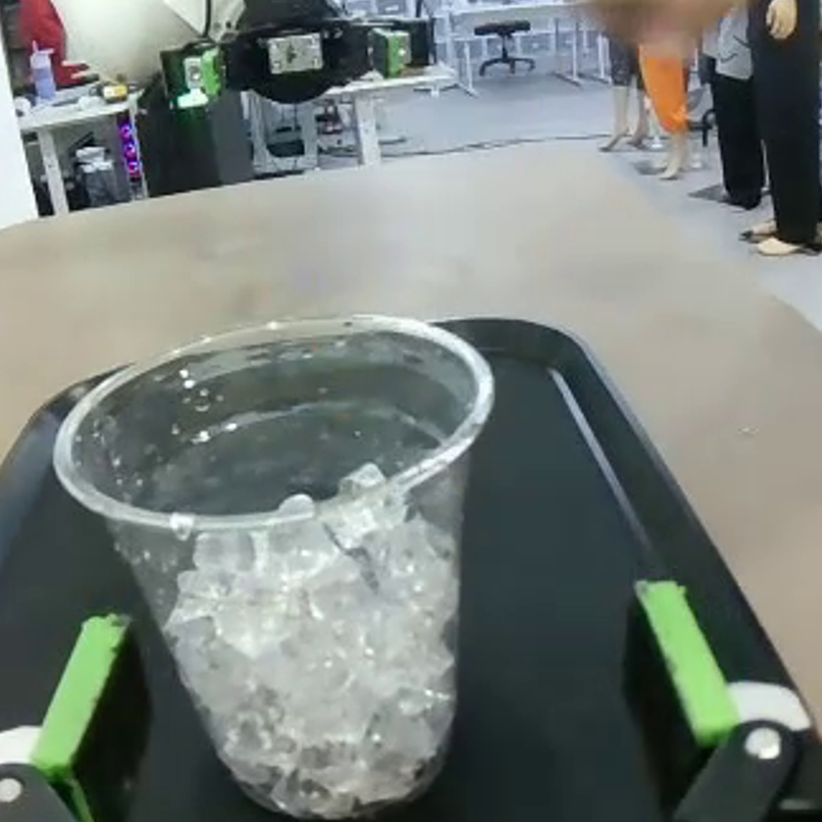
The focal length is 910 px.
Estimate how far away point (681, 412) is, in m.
0.369
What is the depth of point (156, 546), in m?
0.160
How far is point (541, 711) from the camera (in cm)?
23.0
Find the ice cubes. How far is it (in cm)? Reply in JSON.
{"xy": [313, 668], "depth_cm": 17.9}
